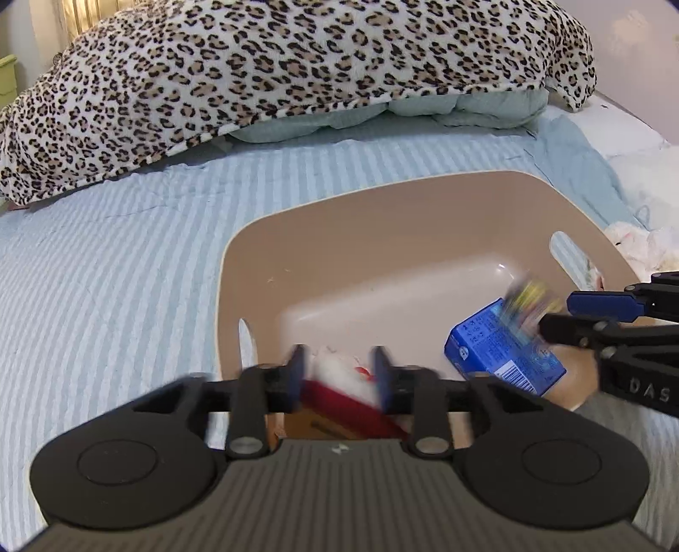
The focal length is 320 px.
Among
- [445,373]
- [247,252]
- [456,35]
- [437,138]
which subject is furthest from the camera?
[437,138]

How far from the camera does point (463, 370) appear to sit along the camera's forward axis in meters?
0.255

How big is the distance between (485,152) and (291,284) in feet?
1.450

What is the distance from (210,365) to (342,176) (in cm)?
32.7

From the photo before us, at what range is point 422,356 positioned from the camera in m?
0.278

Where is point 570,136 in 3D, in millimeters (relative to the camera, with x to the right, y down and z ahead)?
(487, -297, 490)

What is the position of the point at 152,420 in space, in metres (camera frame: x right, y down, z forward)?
(-0.046, 0.035, 0.061)

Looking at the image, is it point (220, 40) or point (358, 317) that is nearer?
point (358, 317)

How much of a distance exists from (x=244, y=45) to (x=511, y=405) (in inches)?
20.96

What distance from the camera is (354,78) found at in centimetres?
44.8

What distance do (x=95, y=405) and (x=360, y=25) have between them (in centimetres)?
61.1

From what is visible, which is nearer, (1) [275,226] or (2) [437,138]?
(1) [275,226]

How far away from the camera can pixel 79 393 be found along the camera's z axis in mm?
232

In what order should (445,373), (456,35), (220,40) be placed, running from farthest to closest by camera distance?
(456,35)
(220,40)
(445,373)

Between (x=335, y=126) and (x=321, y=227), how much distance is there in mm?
391

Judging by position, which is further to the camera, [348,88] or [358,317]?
[348,88]

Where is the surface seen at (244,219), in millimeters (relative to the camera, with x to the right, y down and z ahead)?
(-128, -76, 403)

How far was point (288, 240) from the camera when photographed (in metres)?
0.258

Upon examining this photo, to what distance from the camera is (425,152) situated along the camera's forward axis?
499mm

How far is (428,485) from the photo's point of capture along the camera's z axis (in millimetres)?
48

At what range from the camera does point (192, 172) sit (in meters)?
0.477

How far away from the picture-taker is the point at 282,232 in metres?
0.251

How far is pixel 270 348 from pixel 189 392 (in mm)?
187
